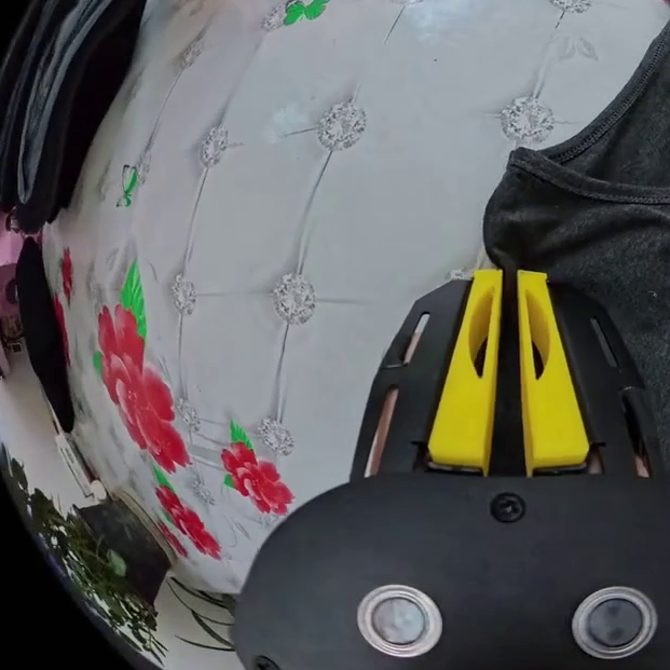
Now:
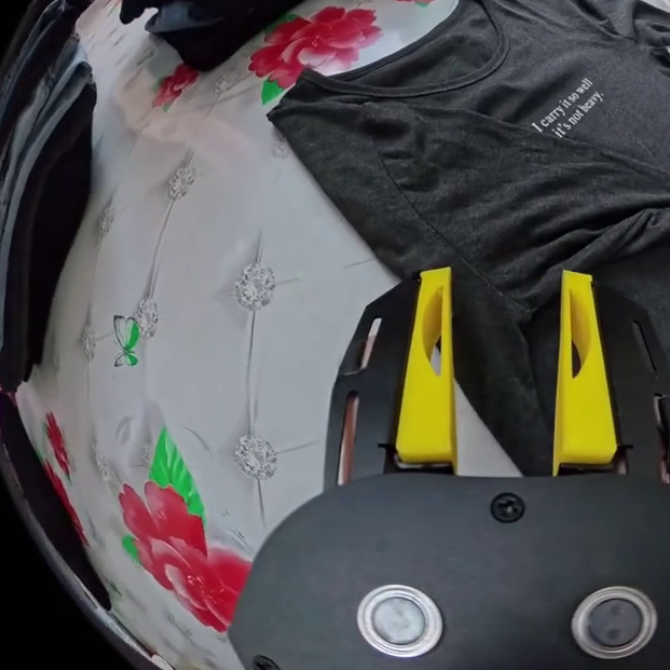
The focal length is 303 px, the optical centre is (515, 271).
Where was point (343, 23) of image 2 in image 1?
out of view
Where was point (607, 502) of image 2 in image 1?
on the gripper
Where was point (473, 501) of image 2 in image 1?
on the gripper
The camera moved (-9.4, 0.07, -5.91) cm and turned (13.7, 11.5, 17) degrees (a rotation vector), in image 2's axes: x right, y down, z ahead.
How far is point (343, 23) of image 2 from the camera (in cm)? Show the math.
In image 1: out of view, so can't triangulate
Estimated depth ≈ 25.2 cm
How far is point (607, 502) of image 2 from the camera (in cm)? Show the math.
In image 1: it moves with the camera, so can't triangulate
Estimated depth ≈ 4.6 cm
